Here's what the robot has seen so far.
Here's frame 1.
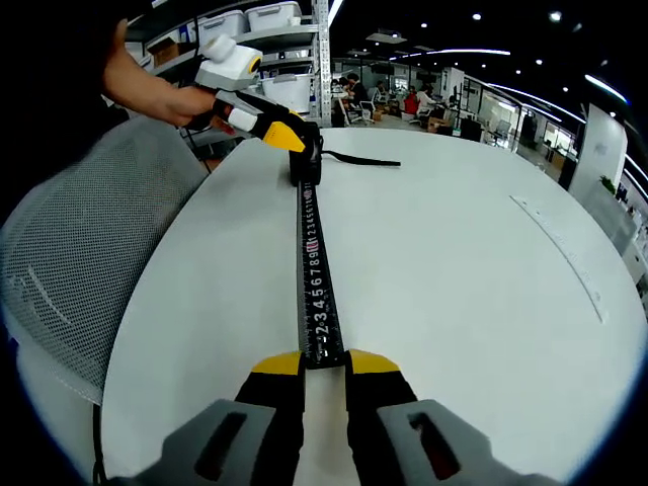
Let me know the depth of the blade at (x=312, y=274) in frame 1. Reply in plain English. Along the camera's viewing axis, the blade at (x=312, y=274) in frame 1 is 16.3 cm out.
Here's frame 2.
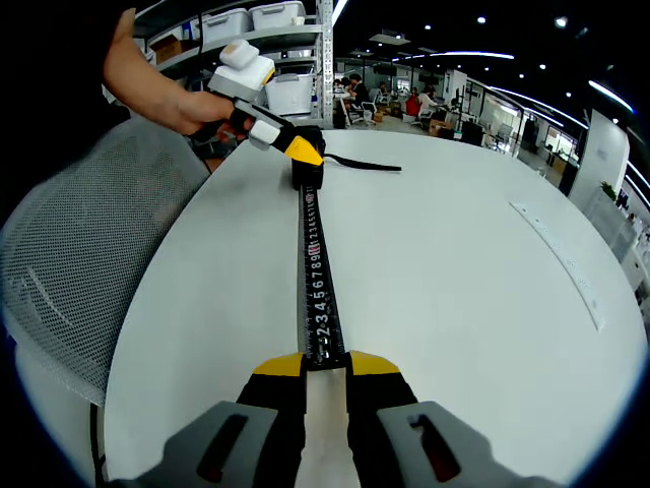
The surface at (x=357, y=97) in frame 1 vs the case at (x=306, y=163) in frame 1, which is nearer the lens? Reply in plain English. In the comparison between the surface at (x=357, y=97) in frame 1 and the case at (x=306, y=163) in frame 1, the closer to the camera is the case at (x=306, y=163) in frame 1.
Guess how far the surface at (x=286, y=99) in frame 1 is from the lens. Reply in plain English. The surface at (x=286, y=99) in frame 1 lies at roughly 100.8 cm from the camera.
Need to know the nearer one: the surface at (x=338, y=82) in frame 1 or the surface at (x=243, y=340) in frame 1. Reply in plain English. Of the two, the surface at (x=338, y=82) in frame 1 and the surface at (x=243, y=340) in frame 1, the one nearest the camera is the surface at (x=243, y=340) in frame 1.
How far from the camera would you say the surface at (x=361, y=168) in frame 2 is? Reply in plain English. From the lens, the surface at (x=361, y=168) in frame 2 is about 35.5 cm away.
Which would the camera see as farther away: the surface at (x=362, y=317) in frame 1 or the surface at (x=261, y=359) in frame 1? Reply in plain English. Seen from the camera, of the surface at (x=362, y=317) in frame 1 and the surface at (x=261, y=359) in frame 1 the further one is the surface at (x=362, y=317) in frame 1.
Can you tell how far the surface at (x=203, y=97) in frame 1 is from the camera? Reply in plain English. From where the picture was taken, the surface at (x=203, y=97) in frame 1 is about 17.9 cm away.
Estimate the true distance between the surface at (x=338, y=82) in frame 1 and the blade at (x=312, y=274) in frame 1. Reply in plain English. The vector from the surface at (x=338, y=82) in frame 1 to the blade at (x=312, y=274) in frame 1 has a length of 469.5 cm.
